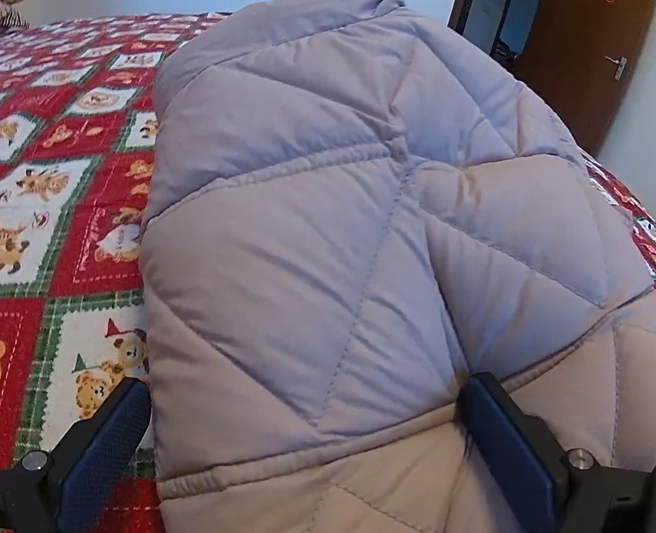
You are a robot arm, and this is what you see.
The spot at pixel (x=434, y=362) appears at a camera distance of 0.110 metres.
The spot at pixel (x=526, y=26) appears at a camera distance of 3.263 metres.
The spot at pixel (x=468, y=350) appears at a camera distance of 0.117 metres.
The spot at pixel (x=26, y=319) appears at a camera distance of 0.143 metres.
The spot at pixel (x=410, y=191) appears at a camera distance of 0.126 metres.
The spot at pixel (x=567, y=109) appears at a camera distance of 1.945 metres.
